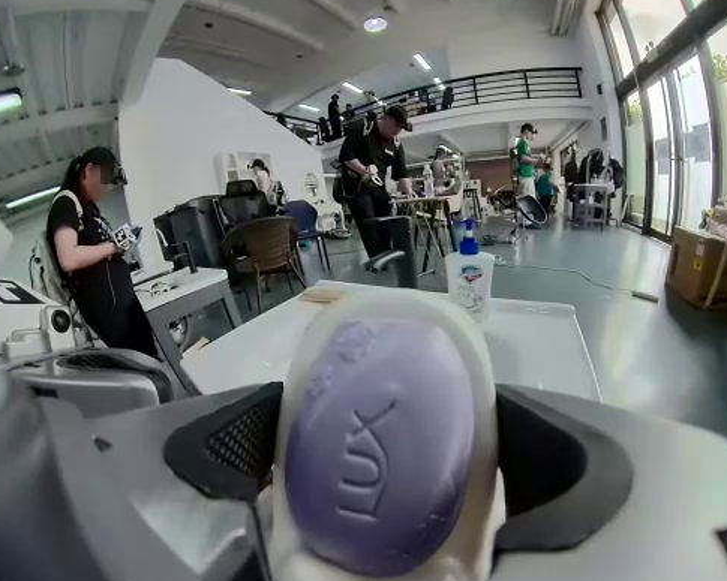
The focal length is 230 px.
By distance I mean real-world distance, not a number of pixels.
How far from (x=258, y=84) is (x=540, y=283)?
853.7 centimetres

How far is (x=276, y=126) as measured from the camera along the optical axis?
12.316 ft

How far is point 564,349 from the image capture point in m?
0.236

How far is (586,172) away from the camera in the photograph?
2.648 m

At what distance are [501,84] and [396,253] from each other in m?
6.318

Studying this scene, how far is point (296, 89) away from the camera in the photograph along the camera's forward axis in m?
5.465

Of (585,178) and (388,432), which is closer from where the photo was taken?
(388,432)

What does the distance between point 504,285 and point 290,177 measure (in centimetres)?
436.1

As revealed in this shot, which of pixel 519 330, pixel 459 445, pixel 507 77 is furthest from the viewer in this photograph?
pixel 507 77

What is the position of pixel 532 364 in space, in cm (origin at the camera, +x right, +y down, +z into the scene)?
(21.1, 9.8, 23.6)

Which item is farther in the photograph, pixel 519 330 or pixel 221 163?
pixel 221 163

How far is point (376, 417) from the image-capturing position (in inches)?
2.73

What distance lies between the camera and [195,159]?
8.720ft

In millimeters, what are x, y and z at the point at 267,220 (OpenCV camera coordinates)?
(-558, -393, 1236)

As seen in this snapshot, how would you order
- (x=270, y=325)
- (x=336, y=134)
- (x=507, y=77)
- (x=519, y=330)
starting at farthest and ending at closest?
(x=336, y=134)
(x=507, y=77)
(x=270, y=325)
(x=519, y=330)

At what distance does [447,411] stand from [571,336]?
1.080 ft

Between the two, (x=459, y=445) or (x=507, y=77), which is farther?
(x=507, y=77)

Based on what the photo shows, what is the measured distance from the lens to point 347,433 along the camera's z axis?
7.4 cm

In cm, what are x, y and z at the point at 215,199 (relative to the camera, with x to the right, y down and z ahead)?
(-162.9, -95.0, 215.6)

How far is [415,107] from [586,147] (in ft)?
14.277

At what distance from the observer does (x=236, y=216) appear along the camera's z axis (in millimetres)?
2224

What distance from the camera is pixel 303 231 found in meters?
2.454

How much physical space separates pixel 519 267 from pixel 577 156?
4.407 metres
